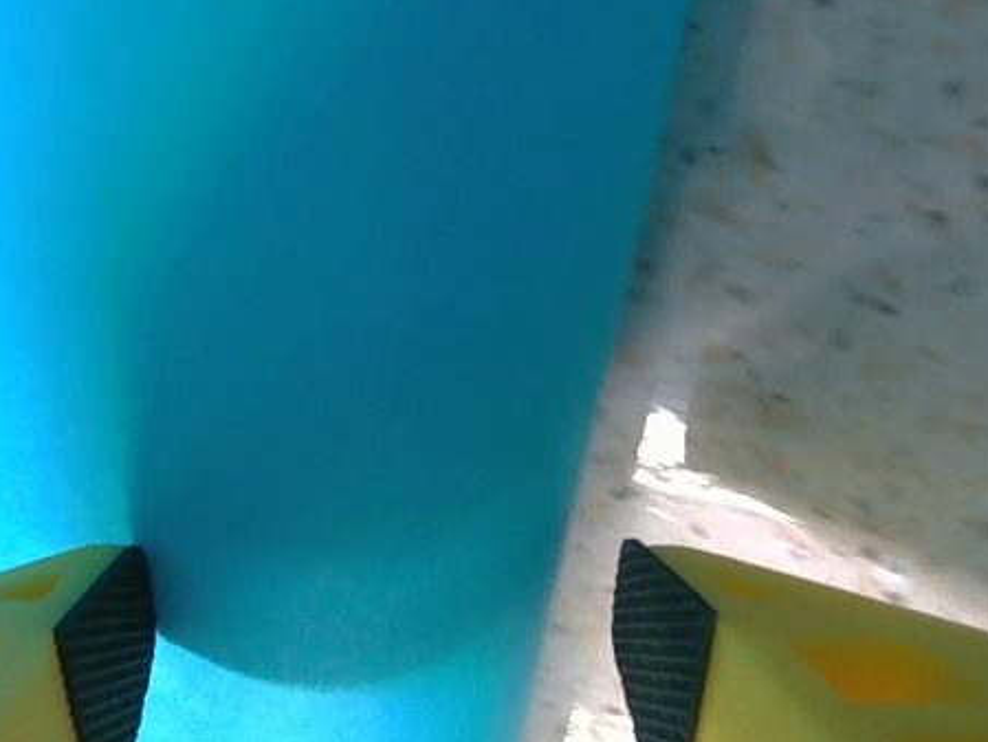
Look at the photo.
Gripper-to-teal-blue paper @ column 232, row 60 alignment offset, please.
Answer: It needs 1.6 cm to the left and 5.2 cm up.
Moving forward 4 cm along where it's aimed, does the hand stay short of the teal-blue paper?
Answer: No.
